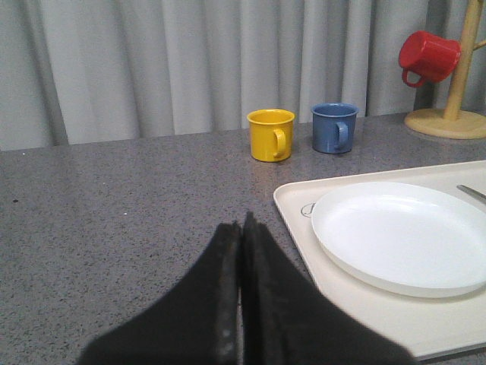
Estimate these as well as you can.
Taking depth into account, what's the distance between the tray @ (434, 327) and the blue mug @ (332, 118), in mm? 353 mm.
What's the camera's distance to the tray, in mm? 291 mm.
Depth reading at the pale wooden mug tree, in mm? 689 mm.
